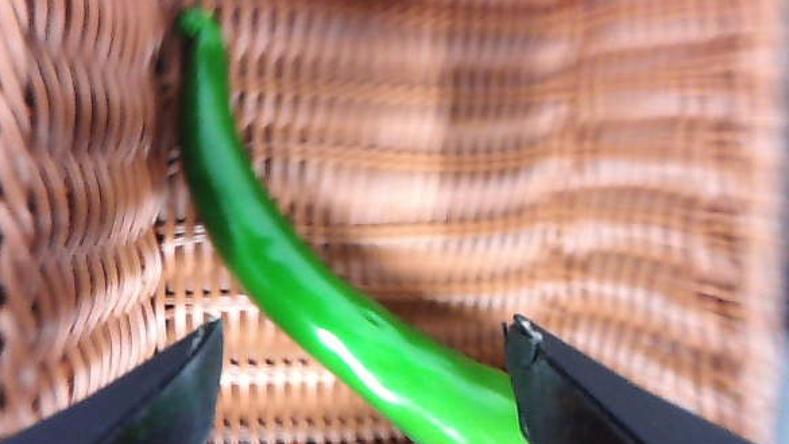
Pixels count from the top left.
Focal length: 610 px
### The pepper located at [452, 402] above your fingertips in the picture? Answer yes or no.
No.

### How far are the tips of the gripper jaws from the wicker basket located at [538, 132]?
The gap is 11.9 cm.

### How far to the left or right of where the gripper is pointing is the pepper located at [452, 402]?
Close to 2.4 cm to the right.

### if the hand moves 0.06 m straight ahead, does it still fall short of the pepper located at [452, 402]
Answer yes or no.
No.

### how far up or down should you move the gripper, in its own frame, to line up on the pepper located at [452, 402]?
It's 4.1 cm down.

